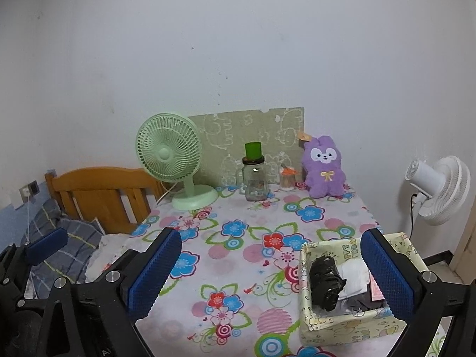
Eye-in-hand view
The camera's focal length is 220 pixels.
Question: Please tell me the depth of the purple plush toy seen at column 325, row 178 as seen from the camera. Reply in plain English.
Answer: The depth is 68.6 cm.

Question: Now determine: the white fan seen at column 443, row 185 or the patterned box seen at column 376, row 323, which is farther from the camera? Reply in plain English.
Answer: The white fan is further.

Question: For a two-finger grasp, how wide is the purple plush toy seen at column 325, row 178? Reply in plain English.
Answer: Best guess: 12.2 cm.

